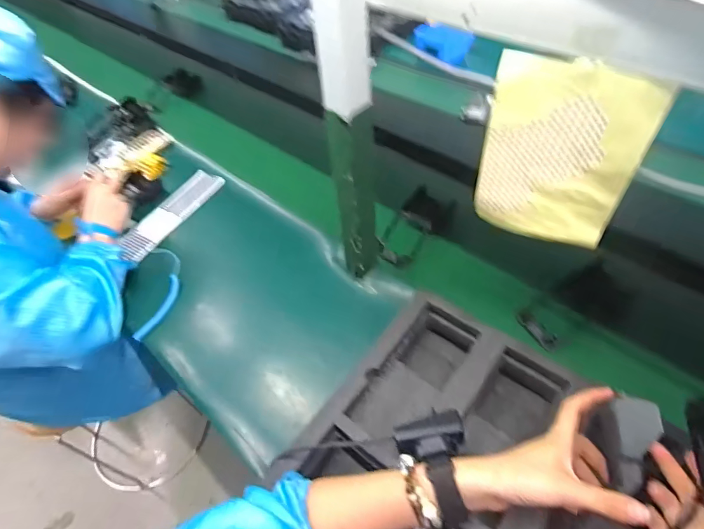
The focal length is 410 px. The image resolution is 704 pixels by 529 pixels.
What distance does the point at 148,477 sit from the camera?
4.029 ft

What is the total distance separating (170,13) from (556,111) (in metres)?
2.087

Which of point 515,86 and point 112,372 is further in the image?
point 112,372

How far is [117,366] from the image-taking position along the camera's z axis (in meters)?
0.865

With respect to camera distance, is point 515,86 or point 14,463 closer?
point 515,86

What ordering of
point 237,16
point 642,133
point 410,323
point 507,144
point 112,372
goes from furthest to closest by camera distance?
point 237,16 > point 112,372 > point 410,323 > point 507,144 > point 642,133

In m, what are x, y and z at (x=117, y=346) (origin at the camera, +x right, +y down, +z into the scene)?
(-0.481, 0.168, 0.841)

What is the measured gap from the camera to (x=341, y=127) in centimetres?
49.0

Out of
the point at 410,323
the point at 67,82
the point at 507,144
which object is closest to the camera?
the point at 507,144

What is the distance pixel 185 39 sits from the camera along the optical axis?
194.7 centimetres

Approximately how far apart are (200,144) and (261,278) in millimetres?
654

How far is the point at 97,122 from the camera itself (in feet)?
3.590

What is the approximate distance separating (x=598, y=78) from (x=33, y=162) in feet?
4.928

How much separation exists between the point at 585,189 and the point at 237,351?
0.756 meters

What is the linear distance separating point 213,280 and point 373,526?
2.194ft

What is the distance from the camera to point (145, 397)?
953 millimetres

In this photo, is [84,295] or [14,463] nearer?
[84,295]

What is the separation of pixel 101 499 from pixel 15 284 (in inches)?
38.11

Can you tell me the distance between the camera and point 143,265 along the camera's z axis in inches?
30.79

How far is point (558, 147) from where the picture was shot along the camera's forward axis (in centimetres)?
36.7

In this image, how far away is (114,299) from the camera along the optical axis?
0.680 meters

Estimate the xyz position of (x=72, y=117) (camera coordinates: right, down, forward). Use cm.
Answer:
(-86.0, -45.1, 126.6)

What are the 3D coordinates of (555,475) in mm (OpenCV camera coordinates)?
(179, 185, 361)
